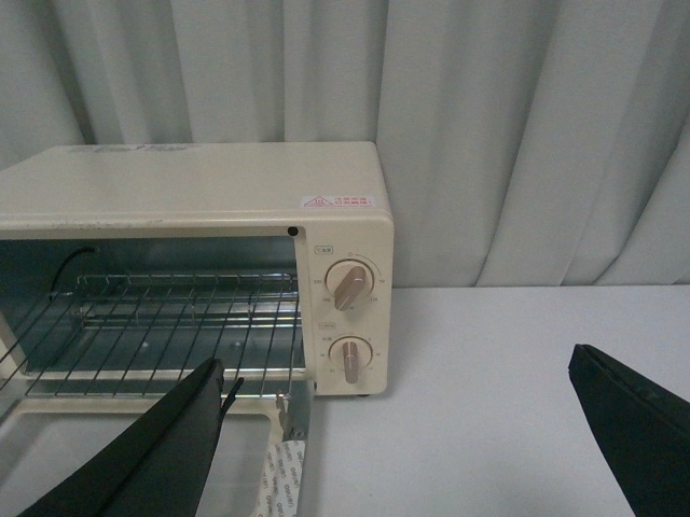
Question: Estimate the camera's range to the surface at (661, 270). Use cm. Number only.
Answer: 58.0

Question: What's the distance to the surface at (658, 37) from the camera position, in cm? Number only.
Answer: 40.8

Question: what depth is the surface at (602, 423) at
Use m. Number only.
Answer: 0.090

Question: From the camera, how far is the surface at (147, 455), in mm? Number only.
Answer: 69

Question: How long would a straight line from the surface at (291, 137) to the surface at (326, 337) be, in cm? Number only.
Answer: 23.1

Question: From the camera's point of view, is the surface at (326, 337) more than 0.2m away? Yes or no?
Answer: Yes.

